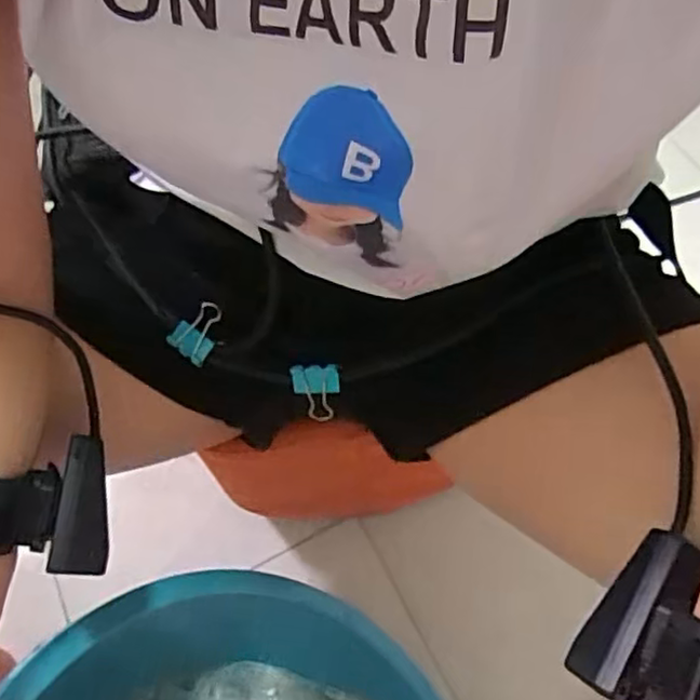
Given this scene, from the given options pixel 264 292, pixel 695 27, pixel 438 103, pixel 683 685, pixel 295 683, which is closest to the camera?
pixel 695 27

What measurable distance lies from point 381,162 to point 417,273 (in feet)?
0.22

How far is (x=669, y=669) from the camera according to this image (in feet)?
0.80

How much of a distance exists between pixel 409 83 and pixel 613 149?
6.1cm

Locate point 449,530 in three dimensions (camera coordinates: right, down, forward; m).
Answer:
(0.100, 0.180, 0.716)

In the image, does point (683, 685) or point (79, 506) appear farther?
point (79, 506)

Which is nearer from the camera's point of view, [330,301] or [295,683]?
[330,301]

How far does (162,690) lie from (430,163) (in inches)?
20.05

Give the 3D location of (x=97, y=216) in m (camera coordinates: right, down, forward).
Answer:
(-0.143, -0.076, 0.409)

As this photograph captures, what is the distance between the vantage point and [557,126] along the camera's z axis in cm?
20.6

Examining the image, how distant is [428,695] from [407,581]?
156 millimetres

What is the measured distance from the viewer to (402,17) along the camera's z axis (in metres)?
0.20

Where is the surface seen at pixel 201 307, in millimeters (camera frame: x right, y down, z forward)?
(-82, -24, 399)

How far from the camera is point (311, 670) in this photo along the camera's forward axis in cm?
56.9

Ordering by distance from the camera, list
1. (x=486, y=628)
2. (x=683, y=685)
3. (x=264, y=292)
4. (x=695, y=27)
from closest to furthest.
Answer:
(x=695, y=27) → (x=683, y=685) → (x=264, y=292) → (x=486, y=628)

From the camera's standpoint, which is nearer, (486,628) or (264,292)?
(264,292)

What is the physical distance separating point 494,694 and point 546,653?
0.198 ft

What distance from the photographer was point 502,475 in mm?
395

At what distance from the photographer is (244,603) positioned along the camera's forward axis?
593 mm

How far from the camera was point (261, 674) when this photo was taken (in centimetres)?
56.4

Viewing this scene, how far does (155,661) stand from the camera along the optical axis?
0.58 m

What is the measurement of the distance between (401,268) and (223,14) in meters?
0.11

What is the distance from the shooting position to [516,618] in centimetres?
67.6
